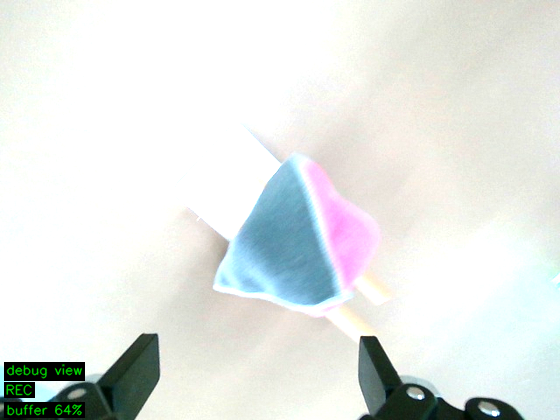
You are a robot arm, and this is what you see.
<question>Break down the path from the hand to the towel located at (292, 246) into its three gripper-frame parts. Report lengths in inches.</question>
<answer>right 0.7 / up 0.8 / forward 5.4</answer>
